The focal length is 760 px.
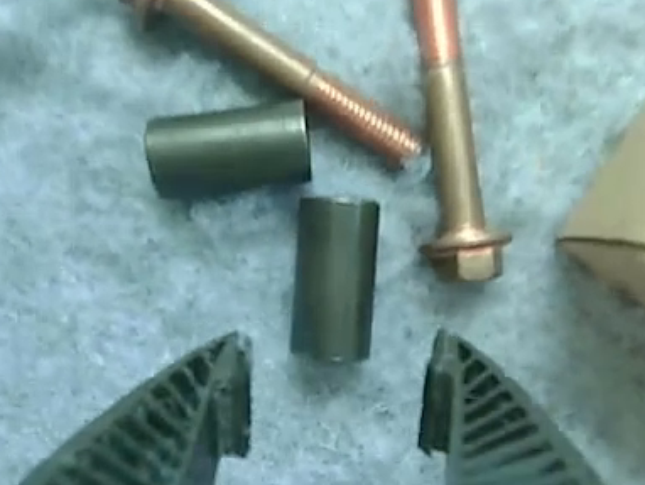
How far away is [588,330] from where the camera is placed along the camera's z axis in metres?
0.178

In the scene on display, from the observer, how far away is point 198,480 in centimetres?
10.4

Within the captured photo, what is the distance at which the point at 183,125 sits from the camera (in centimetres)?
16.2

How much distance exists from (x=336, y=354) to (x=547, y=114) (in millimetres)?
74

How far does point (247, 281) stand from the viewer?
0.176 metres

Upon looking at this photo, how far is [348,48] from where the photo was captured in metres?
0.175

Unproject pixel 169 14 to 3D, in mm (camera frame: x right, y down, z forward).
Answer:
(-34, -50, 166)

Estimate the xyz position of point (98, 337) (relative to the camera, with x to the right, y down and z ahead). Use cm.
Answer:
(-5.2, 2.2, 17.6)

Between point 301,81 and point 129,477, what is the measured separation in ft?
0.325

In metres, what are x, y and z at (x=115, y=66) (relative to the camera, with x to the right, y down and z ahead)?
(-0.048, -0.041, 0.174)

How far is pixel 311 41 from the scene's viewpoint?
0.574 feet

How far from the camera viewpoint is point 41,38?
174mm

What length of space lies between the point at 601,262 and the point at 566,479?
0.247 feet

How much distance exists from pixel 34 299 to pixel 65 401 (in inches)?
0.96

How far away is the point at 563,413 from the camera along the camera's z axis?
178 millimetres

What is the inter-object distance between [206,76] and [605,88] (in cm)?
9.2

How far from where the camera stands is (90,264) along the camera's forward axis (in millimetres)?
176

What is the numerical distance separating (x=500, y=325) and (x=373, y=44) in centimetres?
7.1
